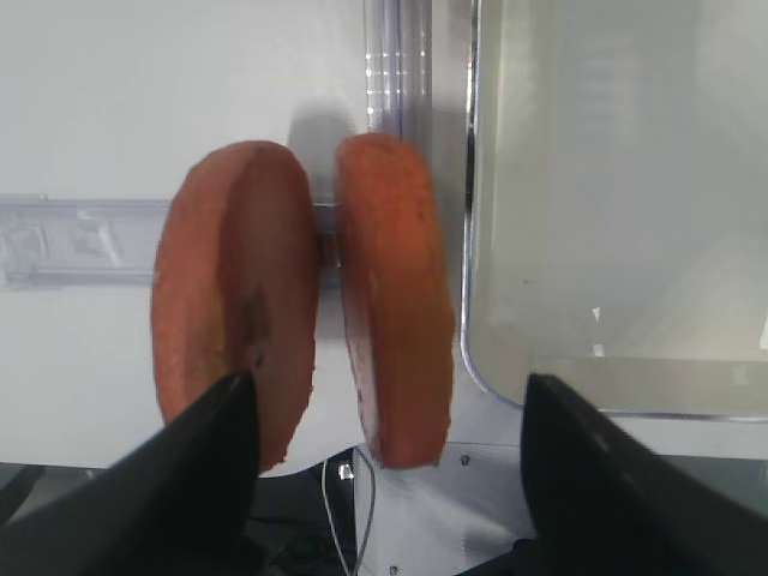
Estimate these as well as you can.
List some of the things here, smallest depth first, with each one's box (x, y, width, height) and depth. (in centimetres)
1. orange sweet potato: [337, 134, 118, 334]; 12.6 cm
2. orange sweet potato: [151, 142, 168, 327]; 13.7 cm
3. clear plastic strip: [365, 0, 67, 155]; 19.7 cm
4. clear plastic container: [463, 0, 305, 421]; 21.2 cm
5. clear plastic strip: [0, 196, 338, 92]; 23.6 cm

